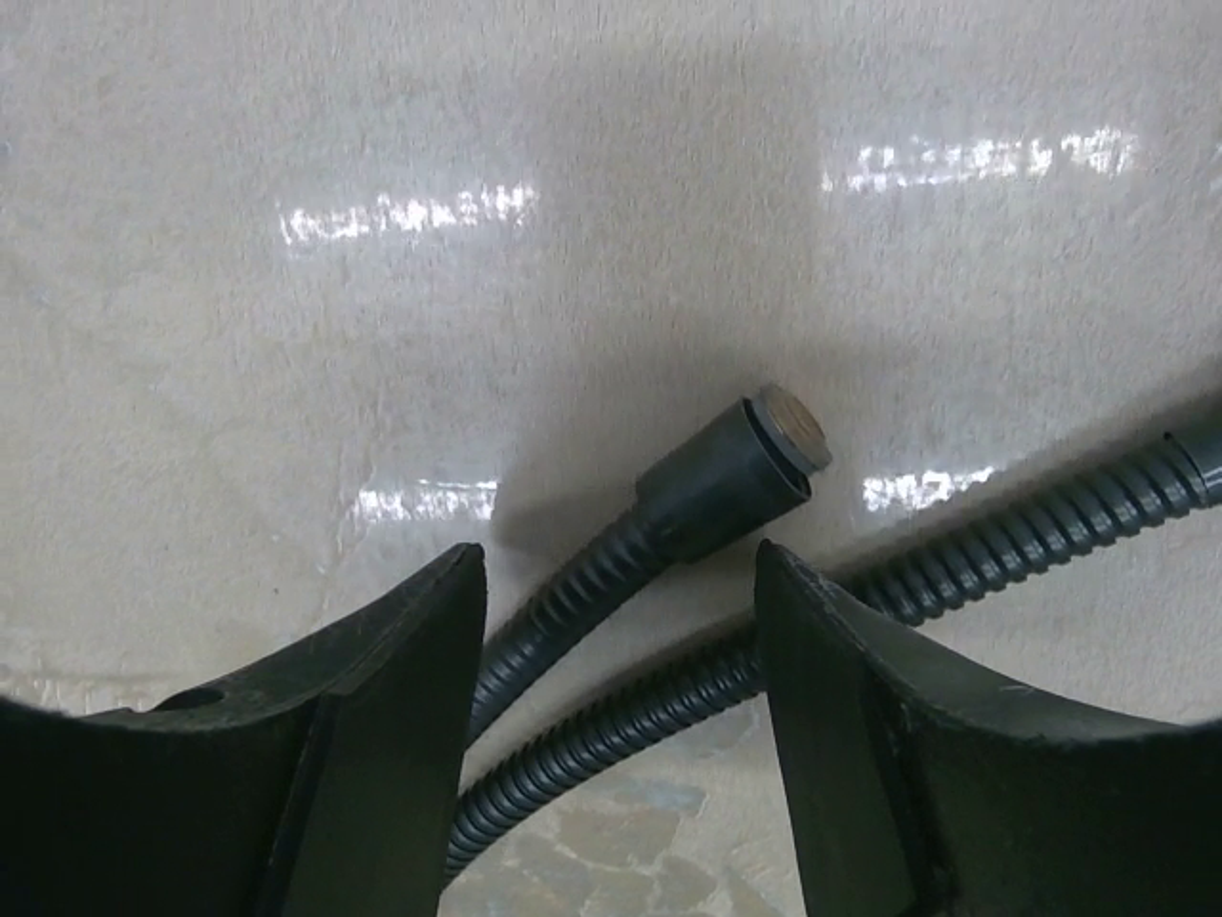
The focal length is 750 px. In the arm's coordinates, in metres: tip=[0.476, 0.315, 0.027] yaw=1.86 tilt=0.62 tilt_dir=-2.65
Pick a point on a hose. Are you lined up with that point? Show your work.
Hose: pixel (1169, 478)
Going straight down, the gripper lands at: (619, 560)
Error right in the image ≈ 0.097 m
Error up in the image ≈ 0.021 m
Image right, in the arm's axes = (cos(yaw), sin(yaw)) = (cos(1.86), sin(1.86)) = (-0.285, 0.958)
Image up, in the arm's axes = (-sin(yaw), cos(yaw)) = (-0.958, -0.285)
Move = error right × image right + error up × image up = 0.097 × (-0.285, 0.958) + 0.021 × (-0.958, -0.285) = (-0.048, 0.087) m
Goal = tip + move = (0.476, 0.315) + (-0.048, 0.087) = (0.428, 0.402) m
Length of the move = √((-0.048)² + 0.087²) = 0.099 m
Lined up (within 0.02 m)? 0.099 ≥ 0.02, so no
